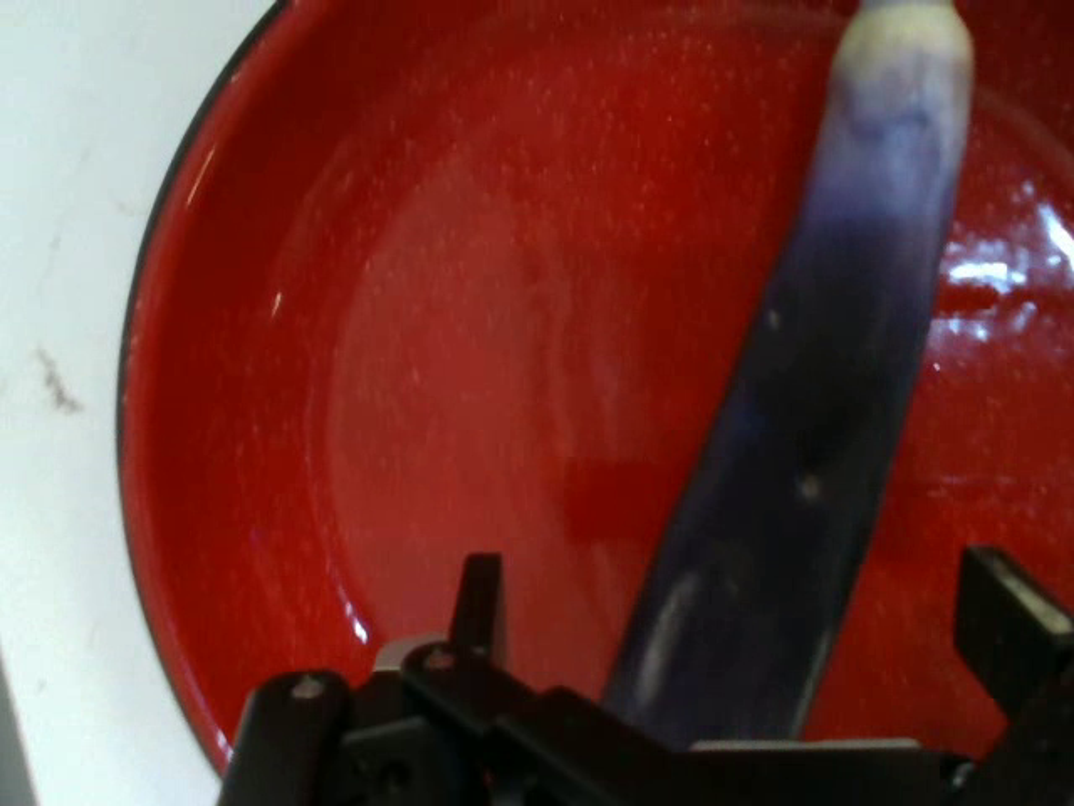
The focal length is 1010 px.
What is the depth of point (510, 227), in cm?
23.0
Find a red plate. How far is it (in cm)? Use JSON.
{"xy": [464, 239], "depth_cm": 23.3}
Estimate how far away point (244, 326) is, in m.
0.23
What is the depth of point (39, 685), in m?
0.28
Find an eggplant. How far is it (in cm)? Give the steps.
Location: (744, 596)
Edges: (742, 350), (904, 409)
Apparent size = sqrt((904 - 742)^2 + (409 - 350)^2) = 172 px
True size ≈ 3.2 cm
Depth = focal length * true size / apparent size = 1010 * 3.2 / 172 = 18.8 cm
